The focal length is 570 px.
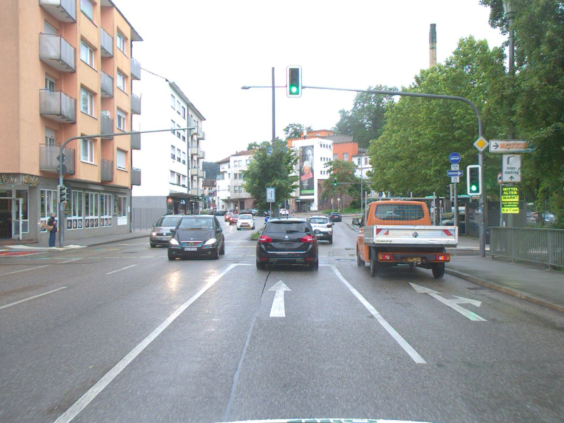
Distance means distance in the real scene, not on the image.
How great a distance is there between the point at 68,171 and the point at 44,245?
174 inches

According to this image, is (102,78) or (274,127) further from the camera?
(274,127)

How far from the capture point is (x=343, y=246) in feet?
94.4

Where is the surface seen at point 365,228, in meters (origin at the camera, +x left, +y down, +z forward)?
(-2.37, 0.46, 16.11)

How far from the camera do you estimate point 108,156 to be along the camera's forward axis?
42.2 m

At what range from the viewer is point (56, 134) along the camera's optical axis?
34.3 m

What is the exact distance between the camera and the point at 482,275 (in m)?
13.4

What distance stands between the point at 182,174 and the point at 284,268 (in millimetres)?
60636

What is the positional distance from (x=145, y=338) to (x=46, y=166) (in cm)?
2751

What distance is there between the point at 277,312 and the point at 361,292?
2906 millimetres

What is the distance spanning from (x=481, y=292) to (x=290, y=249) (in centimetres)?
533

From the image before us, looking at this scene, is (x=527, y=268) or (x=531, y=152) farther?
(x=531, y=152)

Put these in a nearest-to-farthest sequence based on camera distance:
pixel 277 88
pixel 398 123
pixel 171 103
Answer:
pixel 277 88 → pixel 398 123 → pixel 171 103

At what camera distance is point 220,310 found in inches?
354

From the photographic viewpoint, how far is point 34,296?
10954 mm

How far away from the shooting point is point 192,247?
20900 mm

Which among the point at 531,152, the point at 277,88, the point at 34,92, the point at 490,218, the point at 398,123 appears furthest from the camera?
the point at 398,123

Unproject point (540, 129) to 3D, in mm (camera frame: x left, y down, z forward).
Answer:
(-7650, -2300, 16583)

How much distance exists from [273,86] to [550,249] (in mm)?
29832

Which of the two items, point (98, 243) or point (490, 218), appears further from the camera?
point (490, 218)

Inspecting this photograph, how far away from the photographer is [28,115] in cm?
3004

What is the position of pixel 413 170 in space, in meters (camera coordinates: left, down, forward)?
(-12.20, -3.62, 52.50)

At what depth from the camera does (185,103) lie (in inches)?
3081
